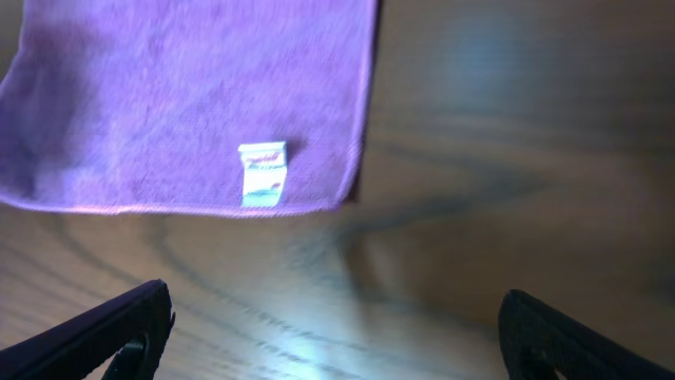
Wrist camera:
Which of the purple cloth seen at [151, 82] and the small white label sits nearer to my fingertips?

small white label

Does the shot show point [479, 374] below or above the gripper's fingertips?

below

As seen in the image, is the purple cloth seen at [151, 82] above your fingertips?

yes

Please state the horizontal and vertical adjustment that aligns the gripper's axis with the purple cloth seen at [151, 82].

left: 116 mm, up: 43 mm

